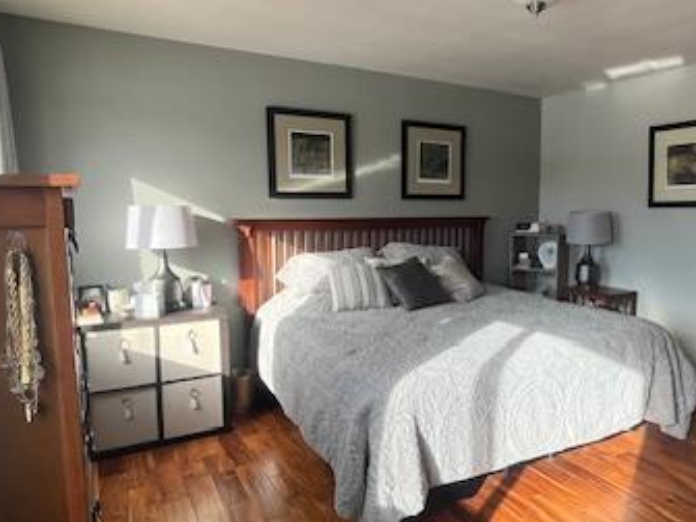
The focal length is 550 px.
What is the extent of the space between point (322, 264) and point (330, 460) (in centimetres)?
156

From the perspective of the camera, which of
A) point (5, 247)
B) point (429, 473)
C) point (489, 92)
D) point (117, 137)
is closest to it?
point (5, 247)

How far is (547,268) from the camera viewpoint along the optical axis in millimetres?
4389

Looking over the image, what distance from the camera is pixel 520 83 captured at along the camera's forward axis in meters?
4.29

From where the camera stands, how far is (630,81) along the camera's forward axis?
3.87m

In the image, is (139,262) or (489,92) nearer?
(139,262)

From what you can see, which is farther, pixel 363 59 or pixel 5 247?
pixel 363 59

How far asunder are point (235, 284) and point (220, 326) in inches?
20.5

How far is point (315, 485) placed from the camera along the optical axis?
2738 millimetres

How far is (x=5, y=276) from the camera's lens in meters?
1.24

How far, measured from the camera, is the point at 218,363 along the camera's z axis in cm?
345

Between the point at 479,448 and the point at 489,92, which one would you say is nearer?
the point at 479,448

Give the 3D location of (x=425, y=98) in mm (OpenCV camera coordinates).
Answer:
(661, -1298, 4327)

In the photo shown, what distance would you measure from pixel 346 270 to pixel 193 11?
5.33 ft

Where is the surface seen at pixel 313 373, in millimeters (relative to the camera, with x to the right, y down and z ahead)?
(-121, 524, 2648)

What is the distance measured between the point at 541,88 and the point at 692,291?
6.83ft

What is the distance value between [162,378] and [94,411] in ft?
1.12

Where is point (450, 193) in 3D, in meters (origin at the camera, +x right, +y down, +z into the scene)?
(0.90, -0.57, 4.50)

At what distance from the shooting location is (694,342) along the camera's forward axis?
348cm

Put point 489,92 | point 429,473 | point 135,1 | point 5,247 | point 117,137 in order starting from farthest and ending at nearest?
point 489,92, point 117,137, point 135,1, point 429,473, point 5,247

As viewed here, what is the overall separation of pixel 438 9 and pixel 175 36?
66.3 inches

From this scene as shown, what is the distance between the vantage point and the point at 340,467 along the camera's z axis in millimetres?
2202

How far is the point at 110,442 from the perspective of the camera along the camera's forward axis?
3.30 metres
